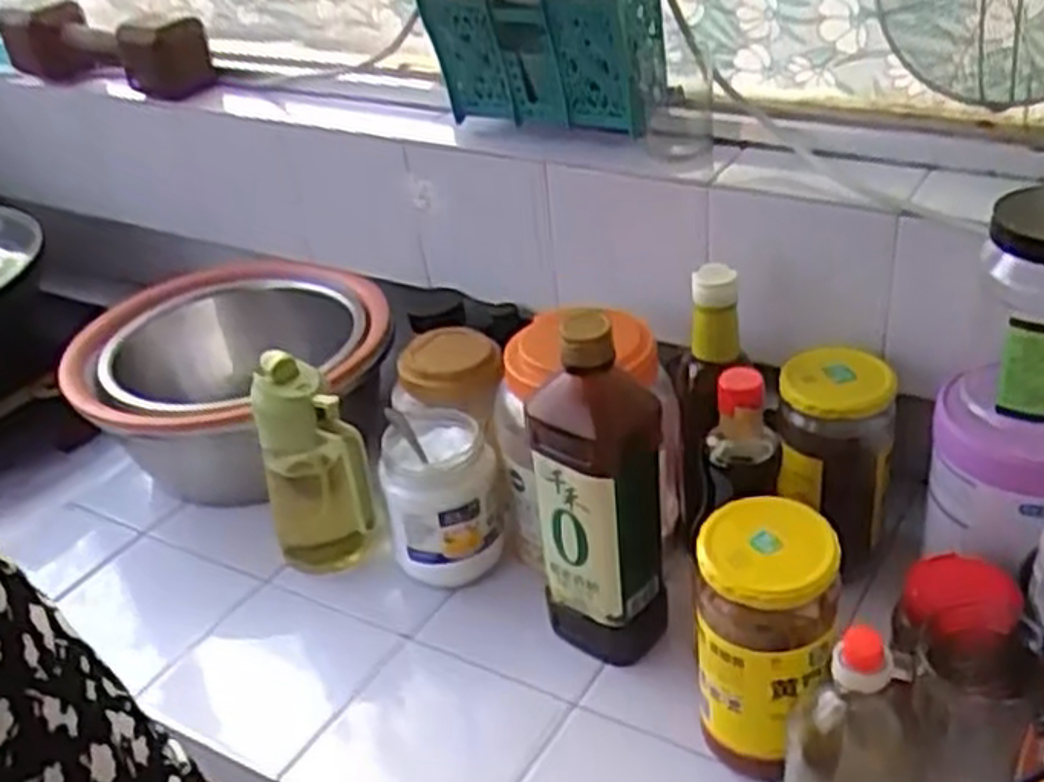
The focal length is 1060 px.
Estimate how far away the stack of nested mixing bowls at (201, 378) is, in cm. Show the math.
Edges: (57, 378), (379, 378)
Real size ≈ 30.9 cm
Apparent size = 379 - 57 = 322 px
Depth = focal length * real size / apparent size = 1060 * 30.9 / 322 = 101.7 cm
